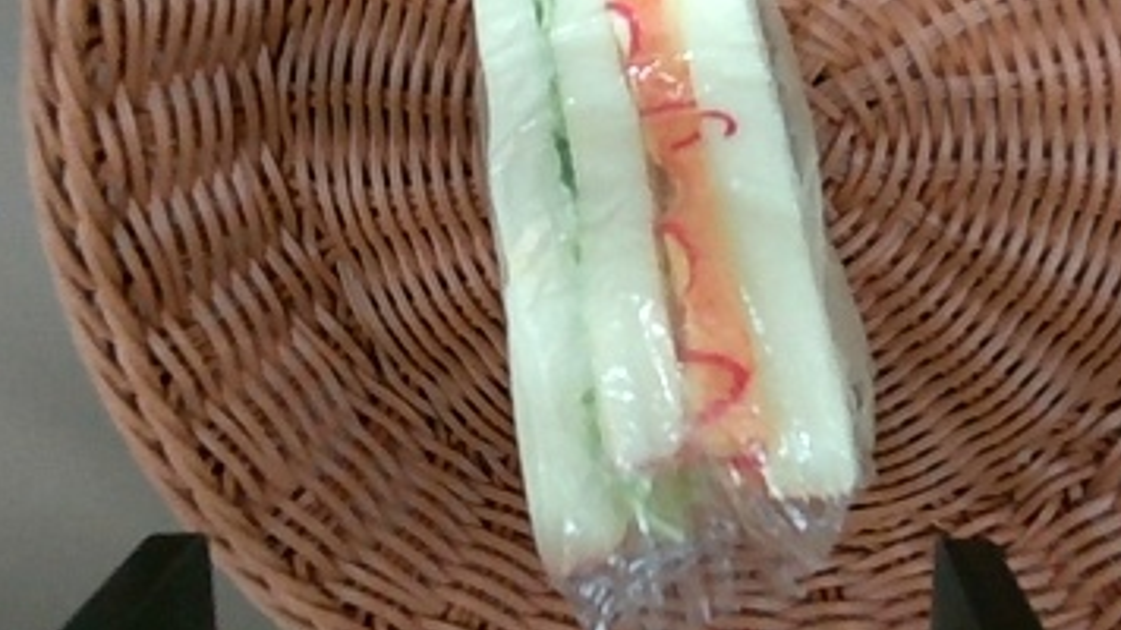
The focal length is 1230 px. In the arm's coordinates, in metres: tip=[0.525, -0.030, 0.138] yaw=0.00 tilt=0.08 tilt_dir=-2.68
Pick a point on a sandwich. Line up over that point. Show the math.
Sandwich: at (647, 218)
Spot straight below the gripper: (590, 526)
Error right in the picture ≈ 0.006 m
Error up in the picture ≈ 0.038 m
Picture right, in the arm's axes = (cos(yaw), sin(yaw)) = (cos(0.00), sin(0.00)) = (1.000, 0.000)
Picture up, in the arm's axes = (-sin(yaw), cos(yaw)) = (0.000, 1.000)
Move = error right × picture right + error up × picture up = 0.006 × (1.000, 0.000) + 0.038 × (0.000, 1.000) = (0.006, 0.038) m
New position = tip + move = (0.525, -0.030) + (0.006, 0.038) = (0.531, 0.008) m
Length of the move = √(0.006² + 0.038²) = 0.038 m
Lined up before moving (within 0.02 m)? 0.038 ≥ 0.02, so no
